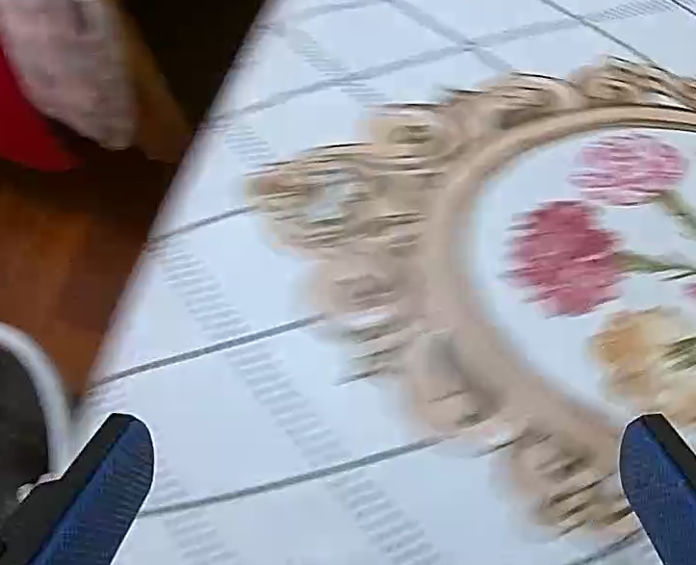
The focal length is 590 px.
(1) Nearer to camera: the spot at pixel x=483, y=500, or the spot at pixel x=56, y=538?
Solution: spot at pixel x=56, y=538
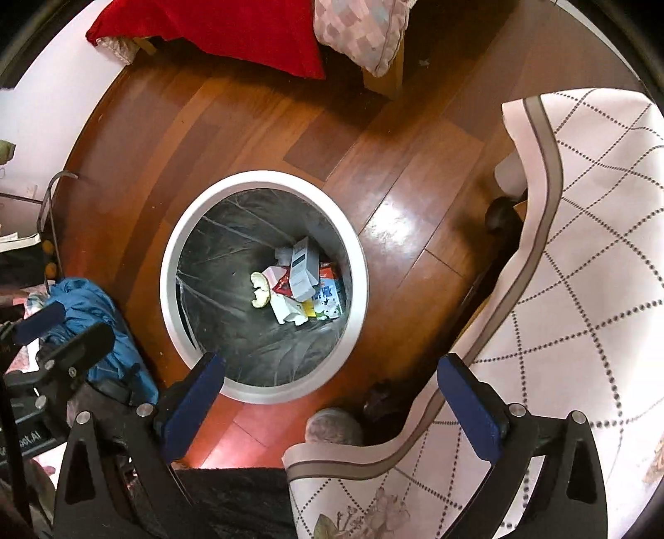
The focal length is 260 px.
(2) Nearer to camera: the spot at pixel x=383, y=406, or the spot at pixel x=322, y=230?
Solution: spot at pixel x=322, y=230
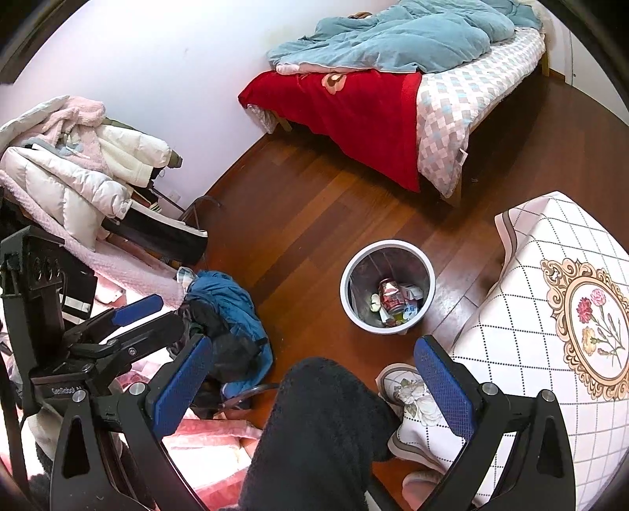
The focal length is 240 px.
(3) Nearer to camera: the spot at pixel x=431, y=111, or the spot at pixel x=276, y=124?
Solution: spot at pixel x=431, y=111
